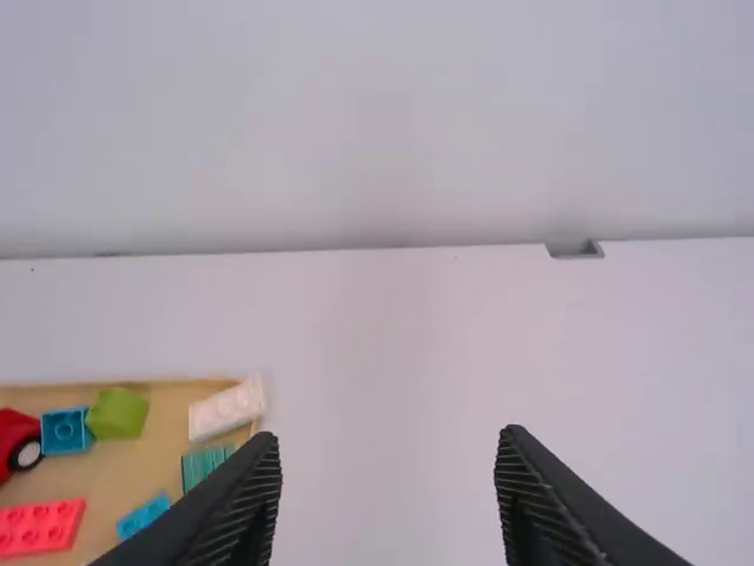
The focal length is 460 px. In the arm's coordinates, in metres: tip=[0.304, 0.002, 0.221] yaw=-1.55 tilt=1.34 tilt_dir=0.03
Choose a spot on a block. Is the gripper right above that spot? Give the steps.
Block: at (119, 412)
Spot straight below the gripper: below the picture
Error right in the picture ≈ -0.217 m
Error up in the picture ≈ 0.166 m
Picture right, in the arm's axes = (cos(yaw), sin(yaw)) = (cos(-1.55), sin(-1.55)) = (0.021, -1.000)
Picture up, in the arm's axes = (-sin(yaw), cos(yaw)) = (1.000, 0.021)
Move = error right × picture right + error up × picture up = -0.217 × (0.021, -1.000) + 0.166 × (1.000, 0.021) = (0.161, 0.220) m
New position = tip + move = (0.304, 0.002) + (0.161, 0.220) = (0.465, 0.222) m
Distance to move = √(0.161² + 0.220²) = 0.273 m
Lined up (within 0.02 m)? 0.273 ≥ 0.02, so no
